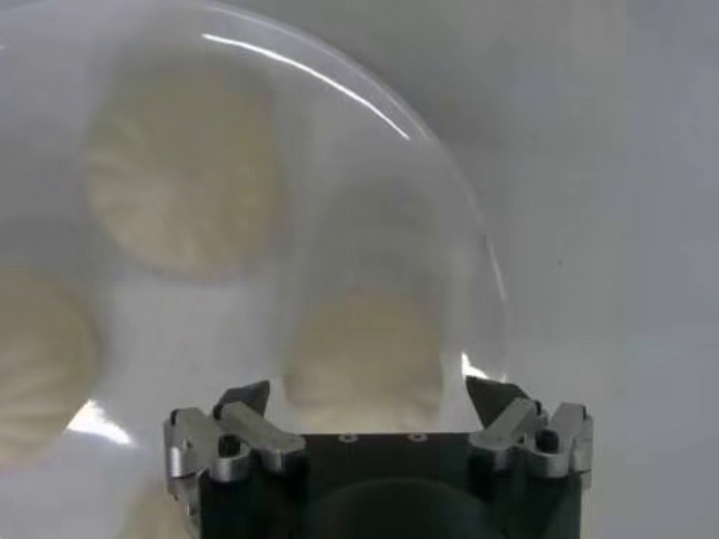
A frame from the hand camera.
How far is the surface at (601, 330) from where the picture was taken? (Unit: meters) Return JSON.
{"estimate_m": 0.286}

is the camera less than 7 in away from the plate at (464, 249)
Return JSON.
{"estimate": false}

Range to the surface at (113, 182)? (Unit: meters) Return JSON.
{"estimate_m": 0.209}

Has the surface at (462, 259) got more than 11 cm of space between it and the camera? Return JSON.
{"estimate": true}

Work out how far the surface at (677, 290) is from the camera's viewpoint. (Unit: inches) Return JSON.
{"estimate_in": 11.7}

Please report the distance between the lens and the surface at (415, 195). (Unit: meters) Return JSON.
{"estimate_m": 0.236}

